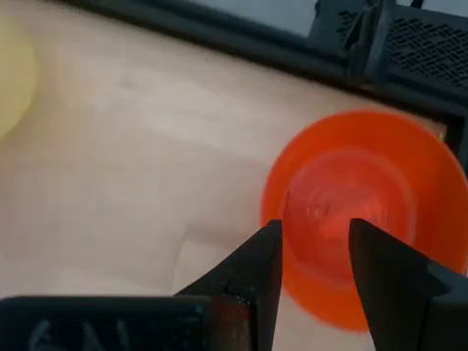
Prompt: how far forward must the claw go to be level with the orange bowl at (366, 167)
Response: 10.4 centimetres.

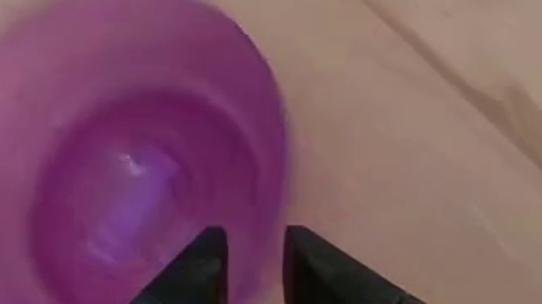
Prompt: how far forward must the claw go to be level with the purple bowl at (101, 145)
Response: 8.7 centimetres.

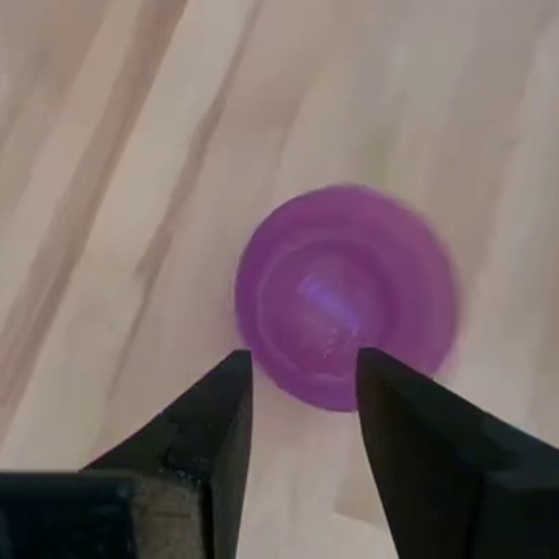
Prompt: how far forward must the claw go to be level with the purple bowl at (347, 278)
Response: 19.3 centimetres.

